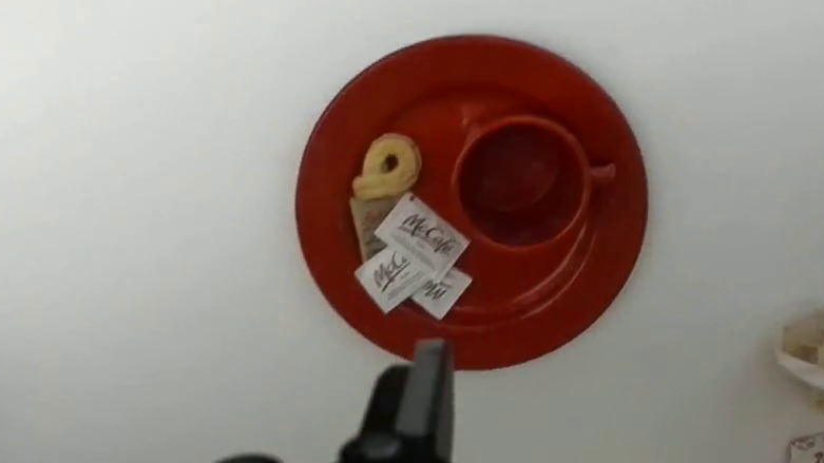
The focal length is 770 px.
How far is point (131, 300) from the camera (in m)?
0.594
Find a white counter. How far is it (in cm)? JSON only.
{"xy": [136, 224], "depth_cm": 57.2}
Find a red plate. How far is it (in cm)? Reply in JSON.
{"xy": [600, 276], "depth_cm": 60.0}
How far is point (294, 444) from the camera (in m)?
0.655
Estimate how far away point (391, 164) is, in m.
0.560
